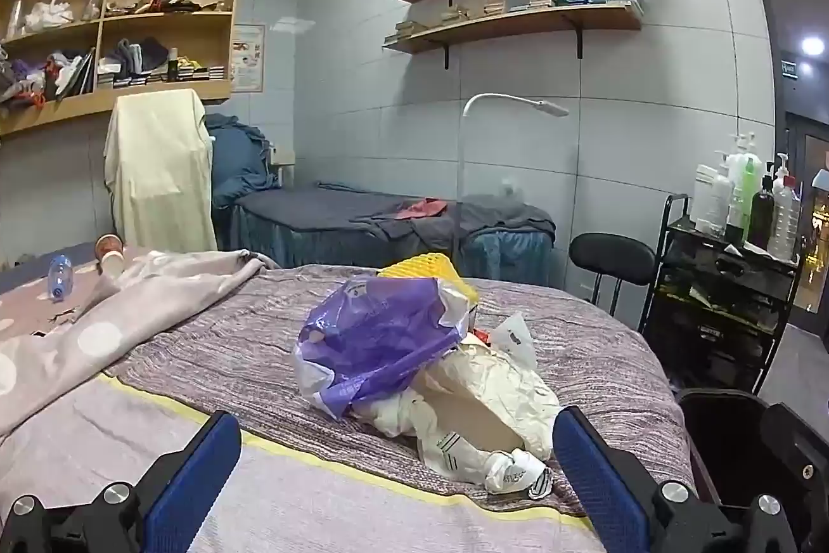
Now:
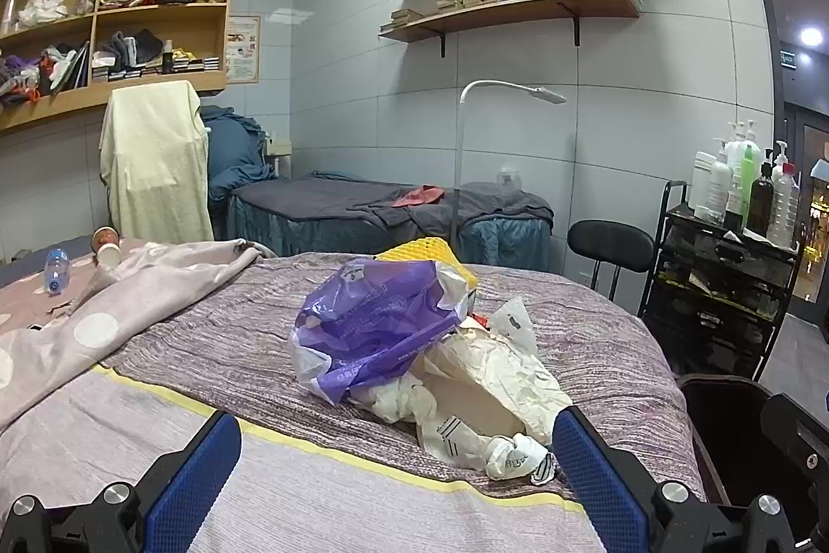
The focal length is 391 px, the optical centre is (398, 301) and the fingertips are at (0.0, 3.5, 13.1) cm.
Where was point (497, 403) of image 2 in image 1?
[497, 418]
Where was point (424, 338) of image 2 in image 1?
[425, 354]
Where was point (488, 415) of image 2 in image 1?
[487, 430]
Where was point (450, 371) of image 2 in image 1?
[450, 387]
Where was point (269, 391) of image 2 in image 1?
[272, 404]
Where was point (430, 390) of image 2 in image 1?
[430, 405]
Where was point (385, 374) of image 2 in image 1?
[386, 389]
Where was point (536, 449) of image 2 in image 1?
[534, 464]
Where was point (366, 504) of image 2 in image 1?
[366, 516]
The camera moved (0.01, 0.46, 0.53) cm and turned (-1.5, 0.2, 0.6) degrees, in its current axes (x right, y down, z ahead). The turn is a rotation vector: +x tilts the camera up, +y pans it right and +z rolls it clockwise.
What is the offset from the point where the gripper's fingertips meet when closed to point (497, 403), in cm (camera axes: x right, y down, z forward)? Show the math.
In image 1: (497, 418)
Lens distortion: small
Corrected for the turn = (497, 418) rotated by (1.5, -0.2, -0.6) degrees = (496, 406)
Parallax in y = 406 - 403 = 3 px, too small to triangulate
Depth by eye ~ 26.3 cm
Right of the camera ~ 7.0 cm
Down from the camera ~ 7.1 cm
From the fingertips = (right, down, depth) - fingertips = (7.0, 7.1, 26.3) - (0.0, 3.5, 13.1) = (7.0, 3.6, 13.2) cm
Between the fingers? no
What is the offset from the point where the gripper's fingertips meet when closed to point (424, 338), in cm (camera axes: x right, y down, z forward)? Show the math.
In image 1: (425, 354)
Lens distortion: small
Corrected for the turn = (425, 354) rotated by (1.5, -0.2, -0.6) degrees = (424, 343)
Parallax in y = 343 - 338 = 5 px, too small to triangulate
Depth by eye ~ 29.0 cm
Right of the camera = (x - centre x) * depth / focal length = (424 - 398) * 29.0 / 391 = 1.9 cm
Down from the camera = (y - centre y) * depth / focal length = (338 - 301) * 29.0 / 391 = 2.7 cm
From the fingertips = (right, down, depth) - fingertips = (1.9, 2.7, 29.0) - (0.0, 3.5, 13.1) = (1.9, -0.8, 15.9) cm
Between the fingers? no
